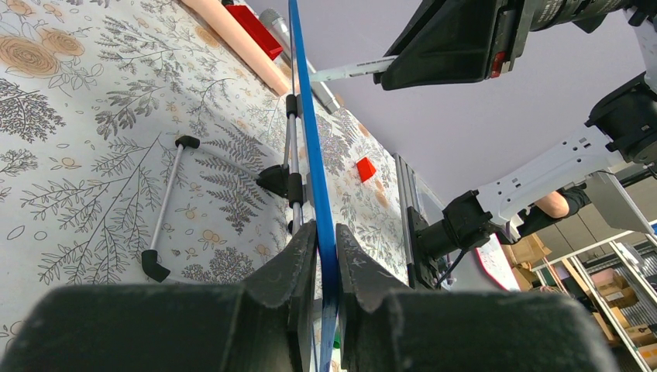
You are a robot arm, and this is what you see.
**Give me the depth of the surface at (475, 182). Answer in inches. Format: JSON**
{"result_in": 36.8}

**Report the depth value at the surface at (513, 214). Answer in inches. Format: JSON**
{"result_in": 21.5}

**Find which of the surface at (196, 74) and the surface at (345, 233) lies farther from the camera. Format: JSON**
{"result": "surface at (196, 74)"}

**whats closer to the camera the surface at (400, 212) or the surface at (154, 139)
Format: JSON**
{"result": "surface at (154, 139)"}

